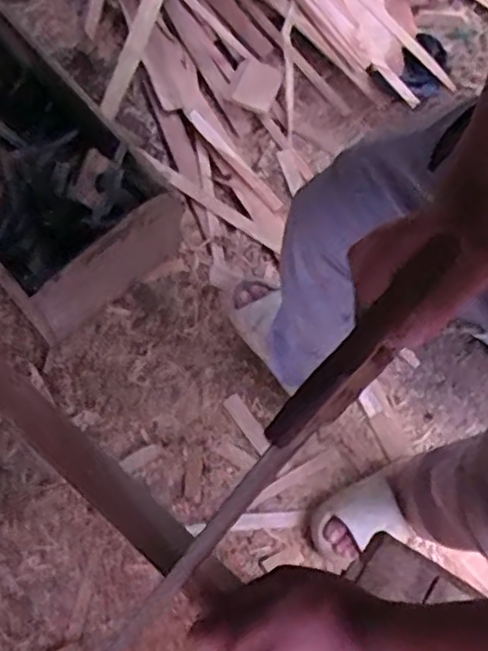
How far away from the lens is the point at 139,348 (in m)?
1.287

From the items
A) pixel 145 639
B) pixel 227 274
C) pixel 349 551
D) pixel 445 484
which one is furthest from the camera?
pixel 227 274

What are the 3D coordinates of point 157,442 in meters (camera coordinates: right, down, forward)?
(-0.161, 0.218, 1.216)

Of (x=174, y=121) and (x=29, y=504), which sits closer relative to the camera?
(x=29, y=504)

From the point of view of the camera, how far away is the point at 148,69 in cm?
146.9

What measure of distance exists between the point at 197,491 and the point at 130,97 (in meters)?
0.849

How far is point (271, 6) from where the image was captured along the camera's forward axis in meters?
1.453

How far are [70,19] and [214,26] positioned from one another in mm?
356

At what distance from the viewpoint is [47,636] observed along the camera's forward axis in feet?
3.486

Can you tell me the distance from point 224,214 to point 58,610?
815 millimetres

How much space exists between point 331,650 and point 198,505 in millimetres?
791

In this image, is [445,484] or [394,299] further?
[445,484]

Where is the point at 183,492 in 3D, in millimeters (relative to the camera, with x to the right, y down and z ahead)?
(-109, 302, 1181)

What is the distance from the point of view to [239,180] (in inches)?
55.30

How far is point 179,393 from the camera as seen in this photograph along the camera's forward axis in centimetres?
126.6

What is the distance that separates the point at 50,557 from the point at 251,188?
0.824 meters

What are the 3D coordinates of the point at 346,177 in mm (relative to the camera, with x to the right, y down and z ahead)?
(110, -159, 728)

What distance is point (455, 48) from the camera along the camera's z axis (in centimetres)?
143.1

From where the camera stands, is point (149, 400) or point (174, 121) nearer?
point (149, 400)

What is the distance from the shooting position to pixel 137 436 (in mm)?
1218

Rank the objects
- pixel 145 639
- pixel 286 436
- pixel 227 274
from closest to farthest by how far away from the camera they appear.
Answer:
1. pixel 286 436
2. pixel 145 639
3. pixel 227 274

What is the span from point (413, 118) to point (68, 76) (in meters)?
0.753

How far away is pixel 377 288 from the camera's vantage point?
1.381 ft
